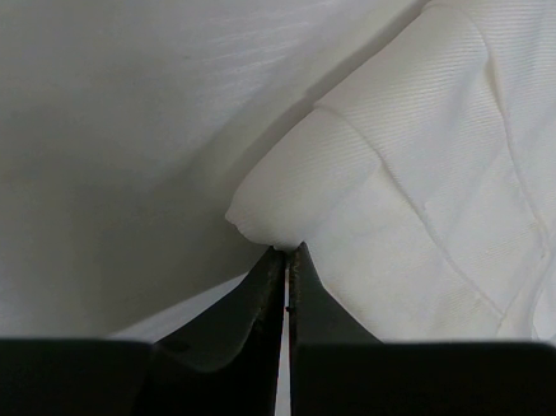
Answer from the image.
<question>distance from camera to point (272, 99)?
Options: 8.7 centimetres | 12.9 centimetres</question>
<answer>12.9 centimetres</answer>
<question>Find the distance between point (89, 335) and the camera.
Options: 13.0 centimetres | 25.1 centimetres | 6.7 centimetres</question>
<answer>13.0 centimetres</answer>
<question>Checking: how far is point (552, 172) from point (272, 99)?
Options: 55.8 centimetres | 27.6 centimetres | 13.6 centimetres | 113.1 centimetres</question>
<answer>13.6 centimetres</answer>
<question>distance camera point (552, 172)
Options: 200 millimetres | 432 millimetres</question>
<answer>200 millimetres</answer>
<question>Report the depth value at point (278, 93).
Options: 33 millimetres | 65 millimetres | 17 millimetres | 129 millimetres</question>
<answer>129 millimetres</answer>
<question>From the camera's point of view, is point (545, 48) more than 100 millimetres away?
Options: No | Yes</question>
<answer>Yes</answer>
